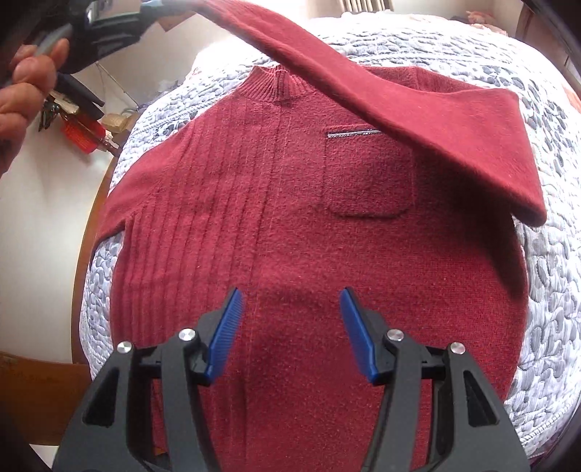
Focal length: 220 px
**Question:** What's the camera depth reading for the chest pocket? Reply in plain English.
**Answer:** 184 mm or so.

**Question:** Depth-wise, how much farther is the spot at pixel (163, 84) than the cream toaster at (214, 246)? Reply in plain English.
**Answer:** I don't see the cream toaster anywhere in the frame.

